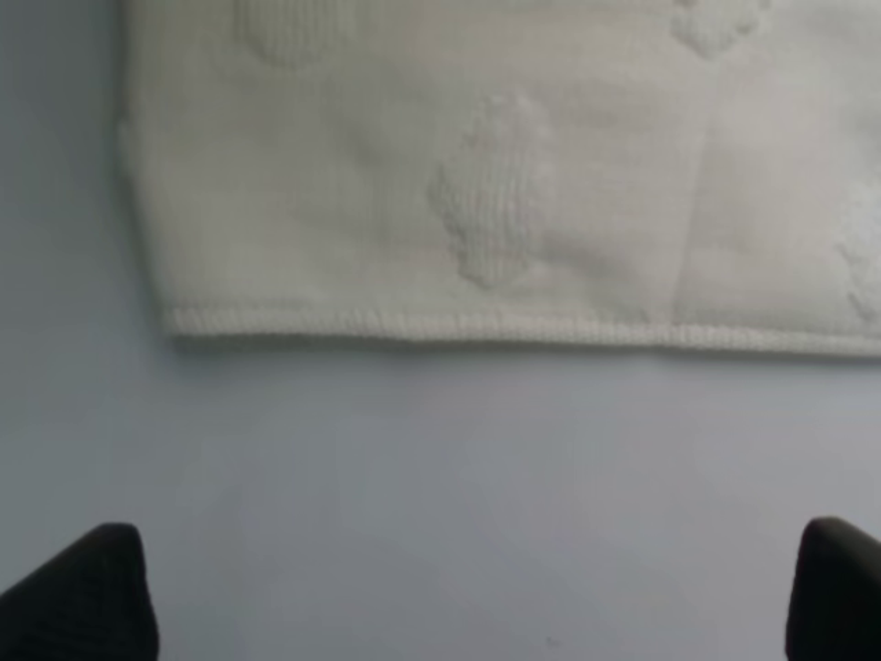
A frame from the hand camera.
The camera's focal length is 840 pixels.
How far to the left or right of where the gripper is pointing is the cream-white towel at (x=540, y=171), in m? Use signs: + is left.
=> -0.020
how far ahead along the gripper direction is the cream-white towel
Measure in m.
=> 0.078
